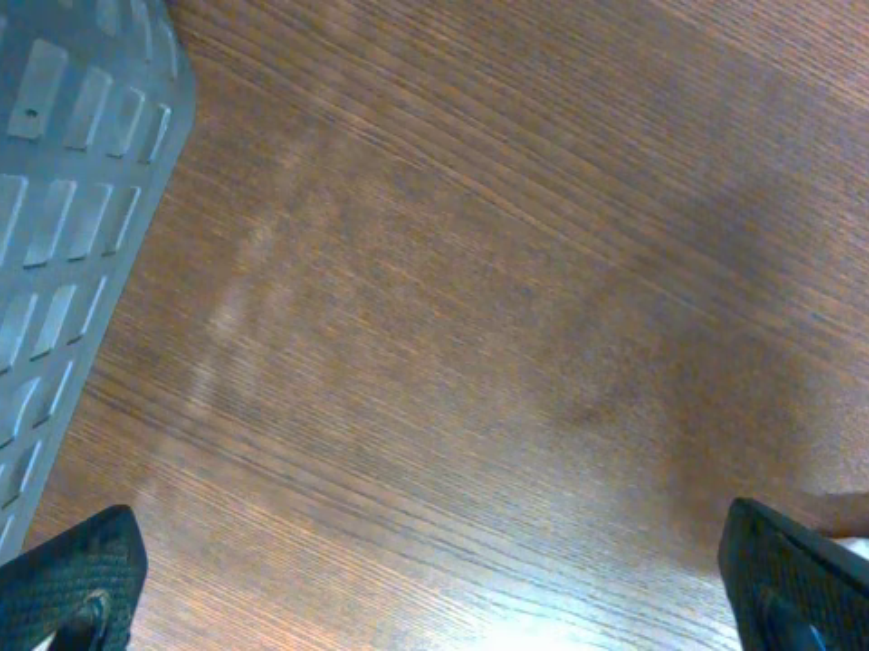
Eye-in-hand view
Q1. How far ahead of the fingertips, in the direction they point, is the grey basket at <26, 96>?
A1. The grey basket at <26, 96> is 7.5 centimetres ahead.

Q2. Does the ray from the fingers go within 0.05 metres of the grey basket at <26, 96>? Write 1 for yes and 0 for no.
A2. 0

